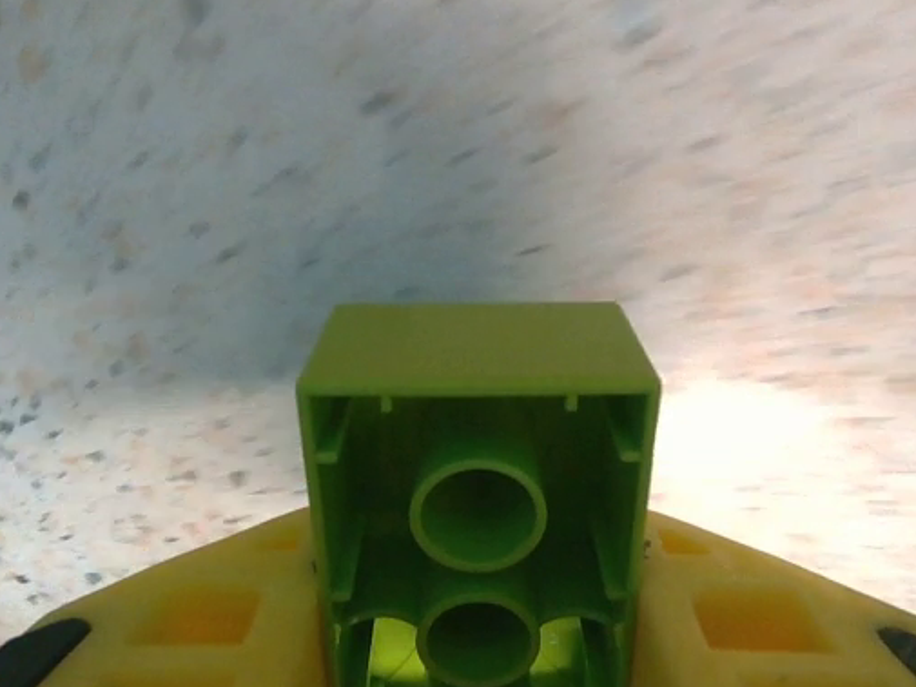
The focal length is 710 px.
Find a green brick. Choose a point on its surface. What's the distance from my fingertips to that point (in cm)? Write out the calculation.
Where the fingertips would meet: pixel (479, 548), depth ~ 9.3 cm
Green brick: pixel (476, 435), depth ~ 7.1 cm
Forward = object depth - fingertip depth = 7.1 - 9.3 = -2.2 cm
Right of the fingertips ~ -0.1 cm
Down from the fingertips ~ -1.9 cm
Total distance = sqrt(forward**2 + right**2 + down**2) = sqrt((-2.2)**2 + (-0.1)**2 + (-1.9)**2) = 2.9 cm
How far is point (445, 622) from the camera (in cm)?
7.9
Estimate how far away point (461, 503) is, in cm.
7.8
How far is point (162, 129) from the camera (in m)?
0.107
